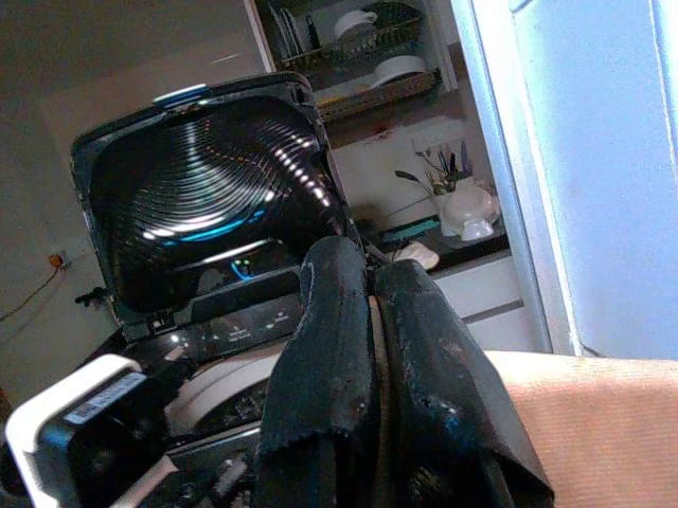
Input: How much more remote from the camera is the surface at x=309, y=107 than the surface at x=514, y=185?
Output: The extra depth of the surface at x=309, y=107 over the surface at x=514, y=185 is 15.1 inches.
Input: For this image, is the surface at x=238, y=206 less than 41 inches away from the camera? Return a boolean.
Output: True
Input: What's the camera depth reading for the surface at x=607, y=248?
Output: The scene depth at the surface at x=607, y=248 is 11.2 inches.
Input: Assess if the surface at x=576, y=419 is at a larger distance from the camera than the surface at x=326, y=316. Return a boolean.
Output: True
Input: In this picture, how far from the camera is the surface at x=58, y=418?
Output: In camera coordinates, the surface at x=58, y=418 has a depth of 6.1 inches.
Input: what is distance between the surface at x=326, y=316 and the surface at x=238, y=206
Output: The direct distance between the surface at x=326, y=316 and the surface at x=238, y=206 works out to 27.7 inches.
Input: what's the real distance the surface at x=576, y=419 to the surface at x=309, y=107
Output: The straight-line distance between the surface at x=576, y=419 and the surface at x=309, y=107 is 28.4 inches.
